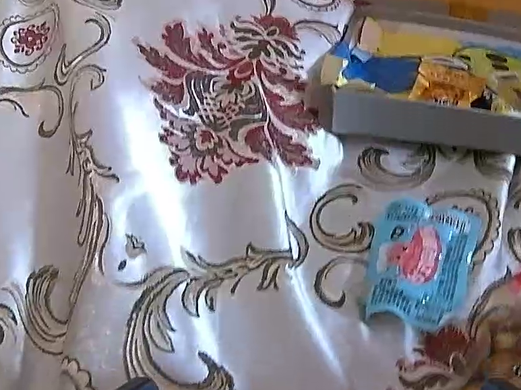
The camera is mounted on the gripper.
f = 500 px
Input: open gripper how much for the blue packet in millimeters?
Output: 61
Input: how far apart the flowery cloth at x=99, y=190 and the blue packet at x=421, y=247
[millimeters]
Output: 188
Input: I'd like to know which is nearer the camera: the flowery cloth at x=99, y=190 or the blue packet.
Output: flowery cloth
